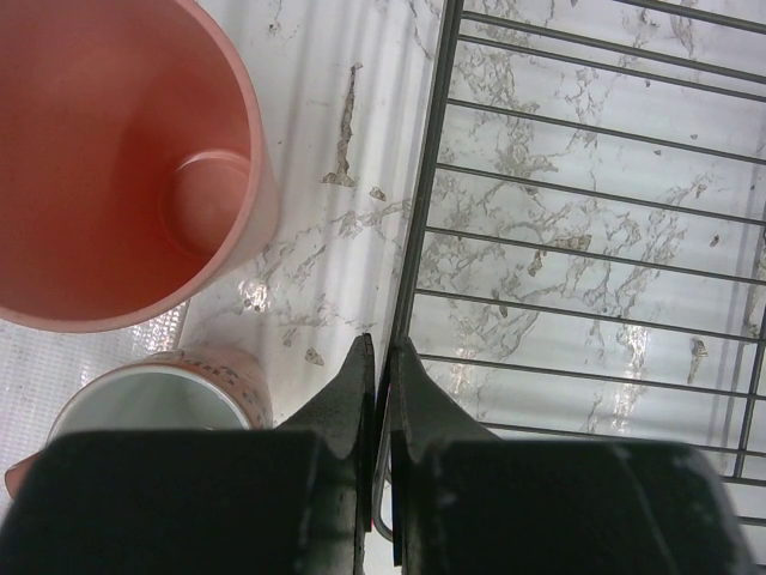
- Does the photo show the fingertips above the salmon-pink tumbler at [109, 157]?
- no
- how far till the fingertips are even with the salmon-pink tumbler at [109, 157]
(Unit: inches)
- about 2.9 inches
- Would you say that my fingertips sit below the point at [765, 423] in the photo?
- no
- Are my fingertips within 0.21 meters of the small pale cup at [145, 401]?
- yes
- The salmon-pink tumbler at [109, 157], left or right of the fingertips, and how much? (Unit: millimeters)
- left 108 millimeters
